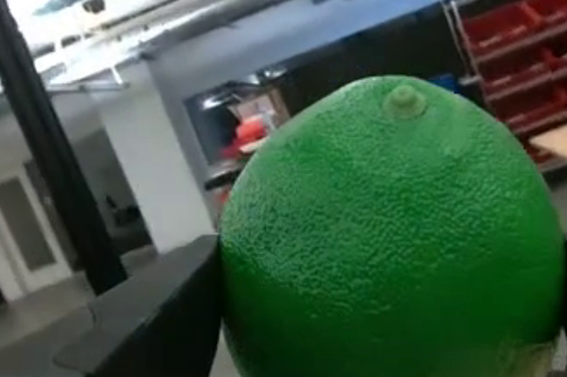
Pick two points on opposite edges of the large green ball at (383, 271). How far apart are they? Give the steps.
True span: about 5.8 cm
Endpoints: (221, 271), (564, 271)
Span in pixels = 564 - 221 = 343 px
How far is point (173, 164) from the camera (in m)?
5.257
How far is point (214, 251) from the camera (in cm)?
9.8
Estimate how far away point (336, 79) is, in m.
4.849
